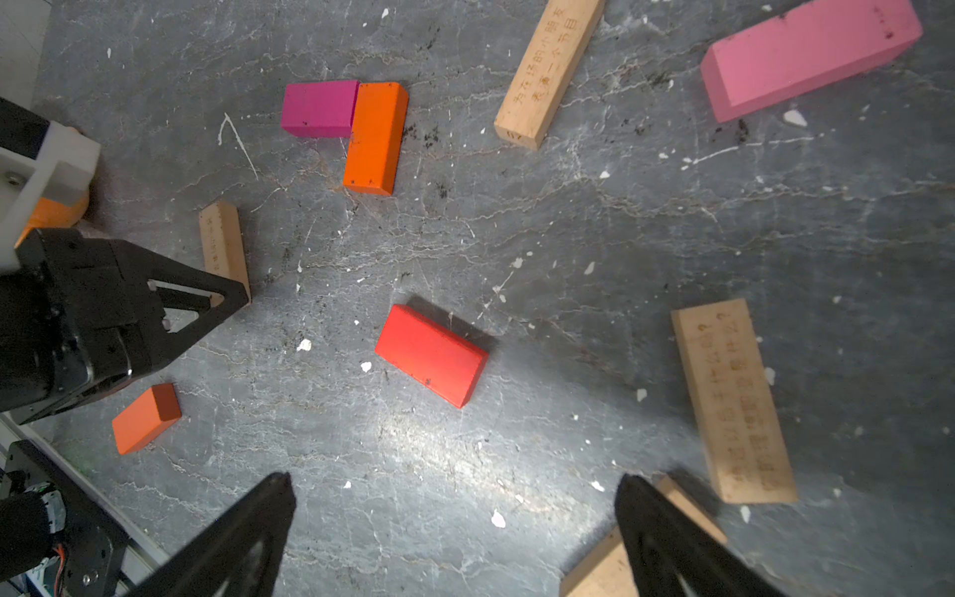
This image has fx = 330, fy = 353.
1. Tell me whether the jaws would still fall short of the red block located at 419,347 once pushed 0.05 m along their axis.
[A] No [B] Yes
[B]
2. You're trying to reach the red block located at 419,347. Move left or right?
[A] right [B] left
[B]
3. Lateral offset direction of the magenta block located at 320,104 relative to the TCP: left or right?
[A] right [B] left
[B]
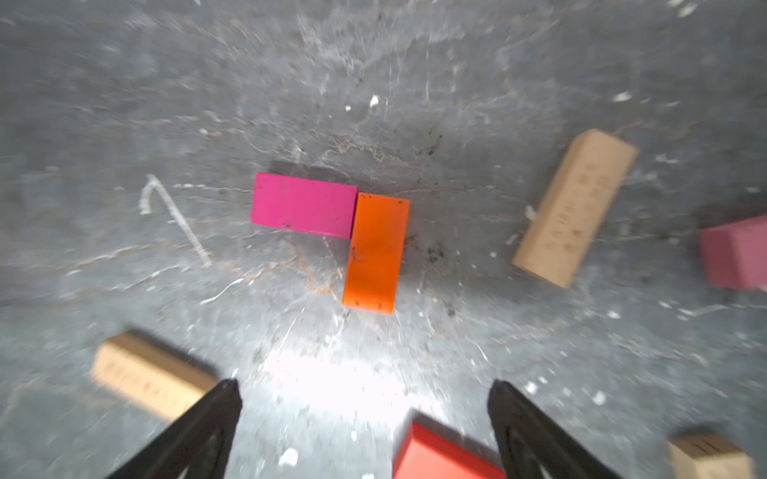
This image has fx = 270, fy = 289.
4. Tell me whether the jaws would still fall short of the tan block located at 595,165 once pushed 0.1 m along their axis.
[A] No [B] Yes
[A]
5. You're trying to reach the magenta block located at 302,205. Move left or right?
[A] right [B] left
[B]
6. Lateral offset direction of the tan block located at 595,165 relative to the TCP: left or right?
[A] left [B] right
[B]
